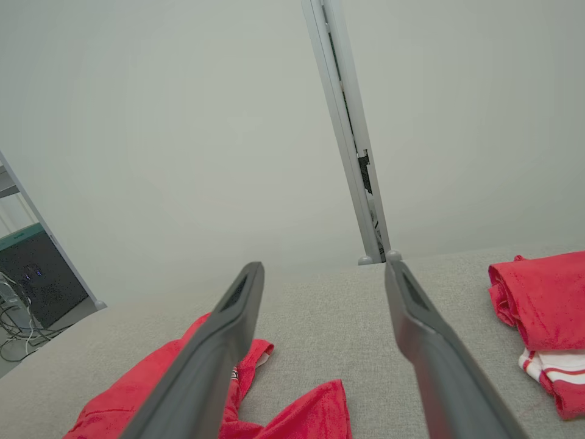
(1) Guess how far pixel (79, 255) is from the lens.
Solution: 1.015 m
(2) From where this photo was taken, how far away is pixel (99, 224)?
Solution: 0.940 m
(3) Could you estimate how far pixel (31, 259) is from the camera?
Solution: 1.504 m
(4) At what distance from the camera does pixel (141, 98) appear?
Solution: 0.771 m
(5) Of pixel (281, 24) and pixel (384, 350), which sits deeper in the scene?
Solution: pixel (281, 24)
